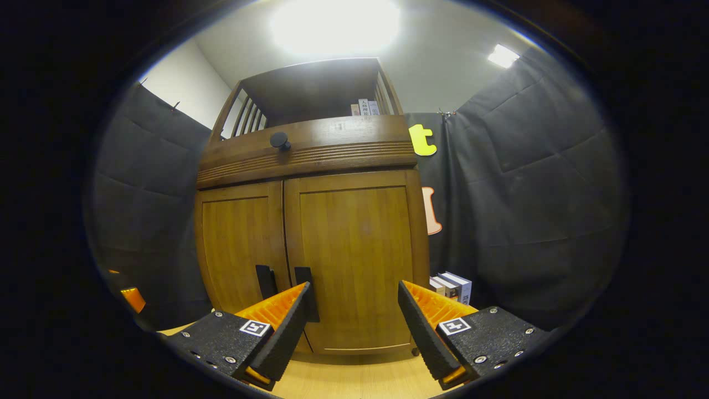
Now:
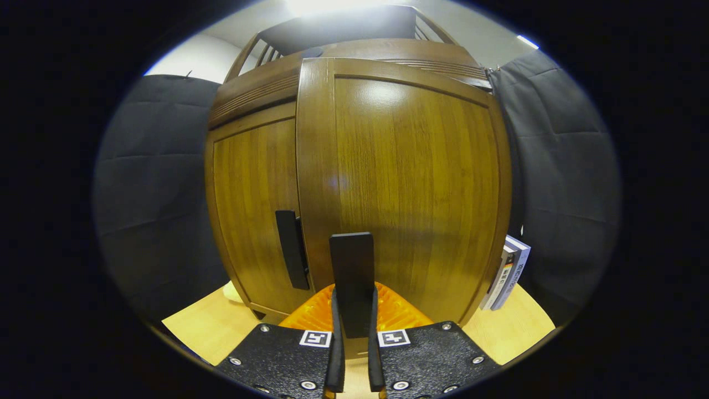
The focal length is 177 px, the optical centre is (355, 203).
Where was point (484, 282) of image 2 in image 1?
hidden
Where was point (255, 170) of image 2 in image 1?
[238, 233]
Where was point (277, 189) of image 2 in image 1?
[255, 249]
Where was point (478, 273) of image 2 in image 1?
hidden
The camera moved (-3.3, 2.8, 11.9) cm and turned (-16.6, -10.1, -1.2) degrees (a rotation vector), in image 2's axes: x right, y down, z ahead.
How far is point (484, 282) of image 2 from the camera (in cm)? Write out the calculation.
Match in image 1: hidden, so can't triangulate
Depth by eye ≈ 22.1 cm
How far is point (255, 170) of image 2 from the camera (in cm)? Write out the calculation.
Match in image 1: (238, 233)
Lens distortion: too large to triangulate
Depth by eye ≈ 25.3 cm
